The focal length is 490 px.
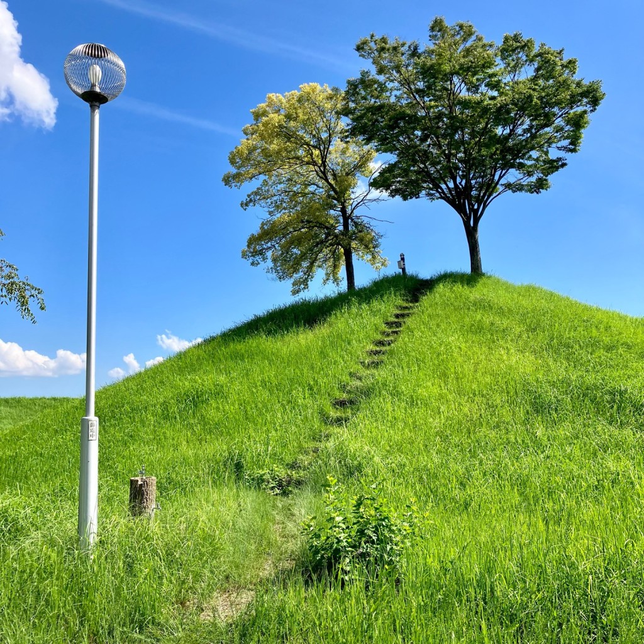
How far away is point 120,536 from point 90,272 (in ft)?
8.89

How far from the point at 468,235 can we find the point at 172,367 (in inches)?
544

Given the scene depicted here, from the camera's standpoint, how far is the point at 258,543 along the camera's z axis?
5562mm

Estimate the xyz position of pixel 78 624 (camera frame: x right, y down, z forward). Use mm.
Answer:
(-1933, 2408, 3877)

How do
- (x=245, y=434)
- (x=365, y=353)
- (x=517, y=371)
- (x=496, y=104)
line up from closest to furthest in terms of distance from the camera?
(x=245, y=434)
(x=517, y=371)
(x=365, y=353)
(x=496, y=104)

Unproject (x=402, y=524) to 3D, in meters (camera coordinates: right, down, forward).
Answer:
(0.79, 1.99, 4.78)

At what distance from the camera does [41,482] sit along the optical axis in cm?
800

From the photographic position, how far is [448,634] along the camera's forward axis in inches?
138

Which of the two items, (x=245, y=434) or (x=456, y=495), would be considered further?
(x=245, y=434)

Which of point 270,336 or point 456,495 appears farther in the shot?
point 270,336

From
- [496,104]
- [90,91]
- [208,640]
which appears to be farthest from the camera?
[496,104]

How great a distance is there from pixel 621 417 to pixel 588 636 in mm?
6540

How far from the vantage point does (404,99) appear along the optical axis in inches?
823

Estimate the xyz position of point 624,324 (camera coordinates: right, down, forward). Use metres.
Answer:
(9.41, 0.07, 15.16)

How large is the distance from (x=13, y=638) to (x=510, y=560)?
4104 millimetres

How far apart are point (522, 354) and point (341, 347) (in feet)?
15.4

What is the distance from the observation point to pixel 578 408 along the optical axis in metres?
9.46

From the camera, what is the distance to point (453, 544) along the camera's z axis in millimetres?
4719

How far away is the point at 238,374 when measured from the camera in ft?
40.8

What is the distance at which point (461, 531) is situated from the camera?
5.06 metres

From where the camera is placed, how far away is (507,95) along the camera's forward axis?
62.1 feet

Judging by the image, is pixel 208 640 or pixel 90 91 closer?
pixel 208 640

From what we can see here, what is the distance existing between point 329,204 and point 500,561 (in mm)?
21326
